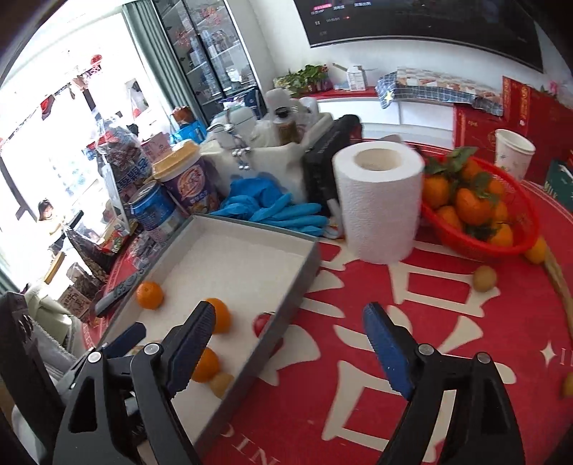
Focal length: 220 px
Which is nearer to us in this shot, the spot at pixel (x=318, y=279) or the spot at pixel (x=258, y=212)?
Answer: The spot at pixel (x=318, y=279)
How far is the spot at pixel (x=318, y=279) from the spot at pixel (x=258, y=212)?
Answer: 11cm
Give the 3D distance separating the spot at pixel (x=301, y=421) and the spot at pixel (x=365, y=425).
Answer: 5cm
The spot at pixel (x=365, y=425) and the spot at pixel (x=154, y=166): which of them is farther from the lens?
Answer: The spot at pixel (x=154, y=166)
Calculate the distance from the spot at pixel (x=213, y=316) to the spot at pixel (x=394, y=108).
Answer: 157cm
